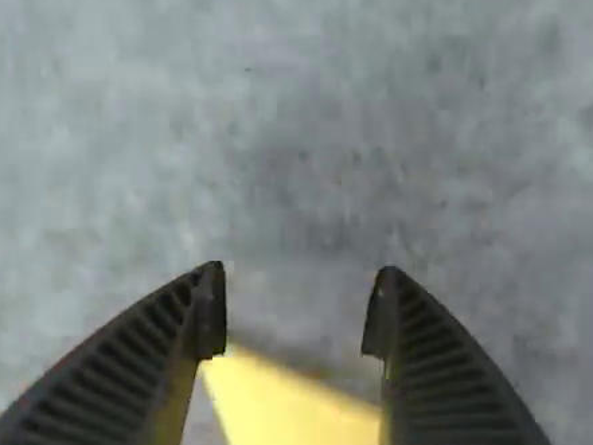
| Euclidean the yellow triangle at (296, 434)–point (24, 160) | 11 centimetres |
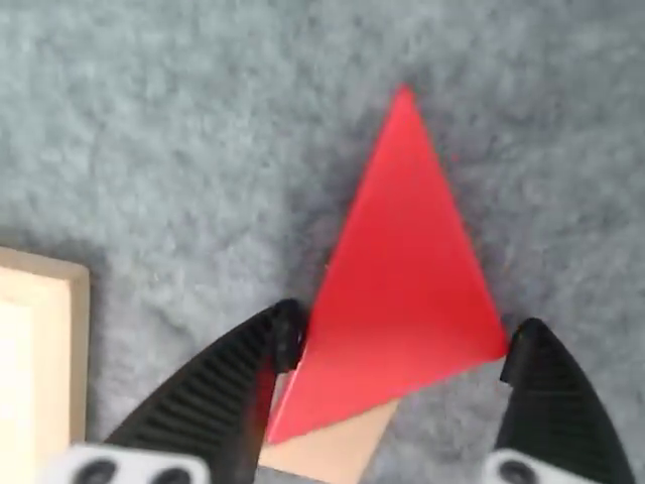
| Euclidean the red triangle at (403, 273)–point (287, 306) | 3 centimetres |
